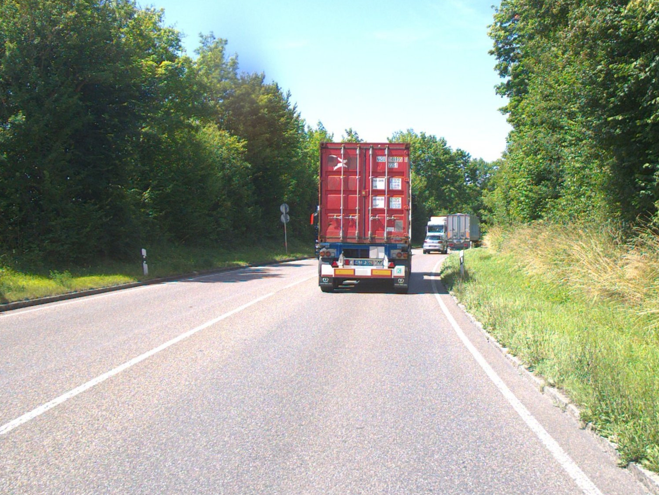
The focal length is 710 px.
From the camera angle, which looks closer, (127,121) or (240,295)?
(240,295)

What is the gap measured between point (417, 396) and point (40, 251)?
19514mm

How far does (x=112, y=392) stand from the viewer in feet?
21.6

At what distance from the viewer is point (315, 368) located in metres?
7.72

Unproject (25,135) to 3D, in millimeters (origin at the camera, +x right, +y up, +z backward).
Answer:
(-9547, 3372, -22846)

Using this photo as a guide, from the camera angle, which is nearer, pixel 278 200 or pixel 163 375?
pixel 163 375

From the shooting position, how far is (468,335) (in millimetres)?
10152

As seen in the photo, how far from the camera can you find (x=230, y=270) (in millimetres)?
25915

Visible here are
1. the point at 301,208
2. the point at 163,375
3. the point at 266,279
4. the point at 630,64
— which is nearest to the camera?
the point at 163,375

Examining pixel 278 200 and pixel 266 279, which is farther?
pixel 278 200

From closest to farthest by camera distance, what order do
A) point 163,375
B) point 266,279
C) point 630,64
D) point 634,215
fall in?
point 163,375 → point 630,64 → point 634,215 → point 266,279

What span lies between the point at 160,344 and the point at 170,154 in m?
29.9

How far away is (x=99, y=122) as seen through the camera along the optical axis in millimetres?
26890

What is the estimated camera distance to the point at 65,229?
952 inches

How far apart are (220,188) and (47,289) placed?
28.1 m

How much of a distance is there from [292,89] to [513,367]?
155ft

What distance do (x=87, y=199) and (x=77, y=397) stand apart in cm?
1984

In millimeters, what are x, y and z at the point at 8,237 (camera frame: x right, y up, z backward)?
(-10295, 317, -23402)

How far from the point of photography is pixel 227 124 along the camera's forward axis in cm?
5135

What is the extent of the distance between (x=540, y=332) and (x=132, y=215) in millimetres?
22642

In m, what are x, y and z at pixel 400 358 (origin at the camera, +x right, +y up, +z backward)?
(0.84, -1.24, -8.31)

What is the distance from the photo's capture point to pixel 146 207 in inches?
1314

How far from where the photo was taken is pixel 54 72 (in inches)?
924
